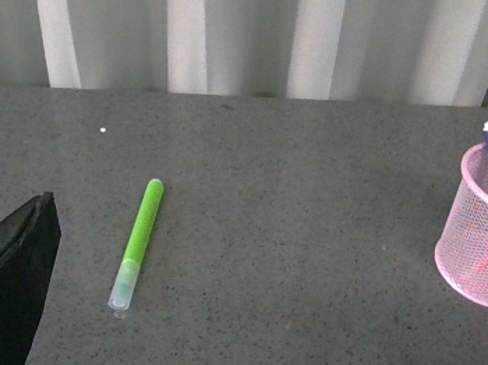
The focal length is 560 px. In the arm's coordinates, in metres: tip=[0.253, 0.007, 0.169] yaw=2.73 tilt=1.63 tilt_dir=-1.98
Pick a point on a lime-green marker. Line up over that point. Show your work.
Lime-green marker: at (137, 244)
Spot straight below the gripper: below the image
Error right in the image ≈ -0.071 m
Error up in the image ≈ 0.262 m
Image right, in the arm's axes = (cos(yaw), sin(yaw)) = (cos(2.73), sin(2.73)) = (-0.916, 0.400)
Image up, in the arm's axes = (-sin(yaw), cos(yaw)) = (-0.400, -0.916)
Move = error right · image right + error up · image up = -0.071 · (-0.916, 0.400) + 0.262 · (-0.400, -0.916) = (-0.040, -0.268) m
New position = tip + move = (0.253, 0.007) + (-0.040, -0.268) = (0.213, -0.261) m
Distance to move = √((-0.040)² + (-0.268)²) = 0.271 m
Lined up already (within 0.02 m)? 0.271 ≥ 0.02, so no
